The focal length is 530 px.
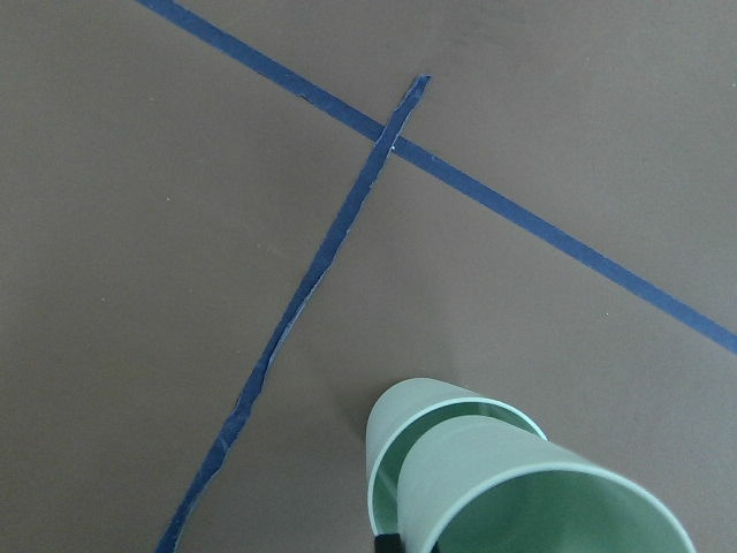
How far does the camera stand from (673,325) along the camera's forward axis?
302mm

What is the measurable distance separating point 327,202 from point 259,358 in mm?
88

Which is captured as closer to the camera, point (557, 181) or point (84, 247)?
point (84, 247)

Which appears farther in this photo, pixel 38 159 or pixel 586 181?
pixel 586 181

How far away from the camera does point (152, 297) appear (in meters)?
0.268

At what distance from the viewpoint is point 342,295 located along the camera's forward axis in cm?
27.9

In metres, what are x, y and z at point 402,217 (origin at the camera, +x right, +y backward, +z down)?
(0.018, -0.282, -0.032)

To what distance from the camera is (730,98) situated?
0.301 metres

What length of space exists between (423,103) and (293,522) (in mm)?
231

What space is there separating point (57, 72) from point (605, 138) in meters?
0.285

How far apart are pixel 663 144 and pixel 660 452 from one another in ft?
0.570

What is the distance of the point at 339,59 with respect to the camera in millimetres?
275

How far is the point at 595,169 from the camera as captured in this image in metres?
0.293

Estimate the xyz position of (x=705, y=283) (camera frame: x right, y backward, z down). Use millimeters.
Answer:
(192, -304, 3)

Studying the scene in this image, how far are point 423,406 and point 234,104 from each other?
0.572ft

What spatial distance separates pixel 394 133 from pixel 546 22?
0.103 m

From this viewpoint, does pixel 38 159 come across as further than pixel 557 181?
No

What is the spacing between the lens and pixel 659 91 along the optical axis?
296 mm

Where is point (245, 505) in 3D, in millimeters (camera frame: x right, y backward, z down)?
(-64, -278, 118)

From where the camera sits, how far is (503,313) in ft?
0.952

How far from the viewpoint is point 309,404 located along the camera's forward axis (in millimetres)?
279
